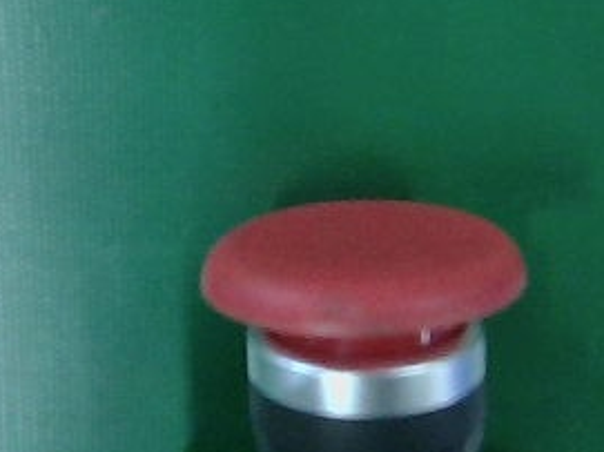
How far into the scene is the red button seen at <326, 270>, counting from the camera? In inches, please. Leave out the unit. 5.0
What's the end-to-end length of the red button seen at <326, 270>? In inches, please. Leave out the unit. 1.6
